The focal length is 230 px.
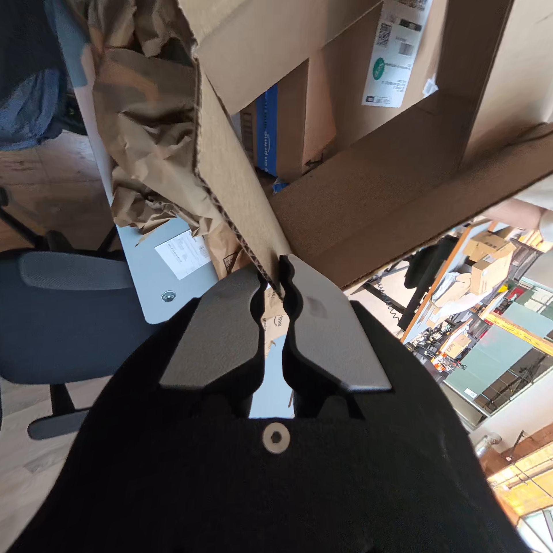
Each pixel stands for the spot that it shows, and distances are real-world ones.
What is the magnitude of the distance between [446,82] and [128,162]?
1.246 feet

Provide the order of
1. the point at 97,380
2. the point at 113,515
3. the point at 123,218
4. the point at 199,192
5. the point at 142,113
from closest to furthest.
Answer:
the point at 113,515, the point at 142,113, the point at 123,218, the point at 199,192, the point at 97,380

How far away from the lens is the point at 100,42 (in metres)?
0.260

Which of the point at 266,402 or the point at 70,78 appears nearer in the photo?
the point at 70,78

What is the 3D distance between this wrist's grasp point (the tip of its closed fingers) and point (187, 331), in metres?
0.077

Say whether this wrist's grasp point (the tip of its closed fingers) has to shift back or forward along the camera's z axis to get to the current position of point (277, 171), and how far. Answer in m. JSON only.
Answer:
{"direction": "forward", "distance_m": 0.264}

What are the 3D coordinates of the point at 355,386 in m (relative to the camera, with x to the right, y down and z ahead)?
(0.022, 0.030, 0.064)

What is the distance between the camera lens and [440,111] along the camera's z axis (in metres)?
0.249

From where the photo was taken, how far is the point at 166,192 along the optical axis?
1.144 ft

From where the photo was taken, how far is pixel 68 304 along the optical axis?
662 millimetres

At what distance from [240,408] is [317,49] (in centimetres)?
48.6

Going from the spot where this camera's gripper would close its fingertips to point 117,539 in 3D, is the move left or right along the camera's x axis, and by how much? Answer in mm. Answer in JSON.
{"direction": "left", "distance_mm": 25}

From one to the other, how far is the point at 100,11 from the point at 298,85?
226 mm

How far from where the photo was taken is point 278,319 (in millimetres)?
723

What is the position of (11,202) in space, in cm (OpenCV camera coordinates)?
(-97.0, -27.2, 85.0)

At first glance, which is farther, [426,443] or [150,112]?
[150,112]

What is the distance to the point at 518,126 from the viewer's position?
0.207 meters

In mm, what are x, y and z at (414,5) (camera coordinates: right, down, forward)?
(193, -378, 323)

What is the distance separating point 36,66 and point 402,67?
1.520 ft

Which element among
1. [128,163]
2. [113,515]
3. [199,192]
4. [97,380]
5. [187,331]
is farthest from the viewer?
[97,380]

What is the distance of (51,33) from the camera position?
0.207 m

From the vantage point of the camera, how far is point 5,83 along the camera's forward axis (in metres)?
0.194

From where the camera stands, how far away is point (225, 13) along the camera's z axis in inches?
6.03

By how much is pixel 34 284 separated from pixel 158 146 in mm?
475

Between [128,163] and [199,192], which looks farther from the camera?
[199,192]

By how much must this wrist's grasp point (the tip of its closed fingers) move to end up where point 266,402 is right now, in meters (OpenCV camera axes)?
(-0.053, 0.683, 1.097)

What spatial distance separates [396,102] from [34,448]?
2.465 m
